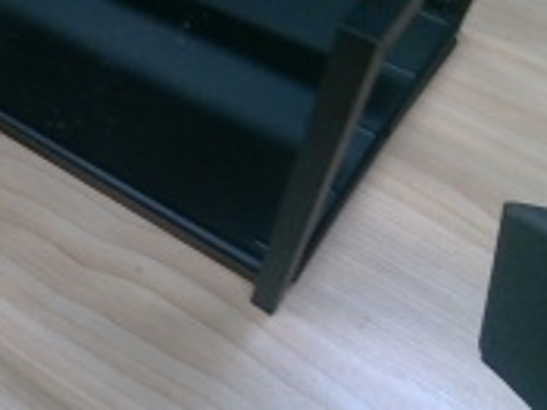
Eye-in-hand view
Would point (389, 370) be more than 40 centimetres from the camera in this shot? (Y/N)
=> N.
In terms of distance from the camera, does point (289, 42) exceed point (229, 336)? (Y/N)
=> Y.
Who's closer to the camera, point (101, 205) or point (145, 408)?
=> Point (145, 408).
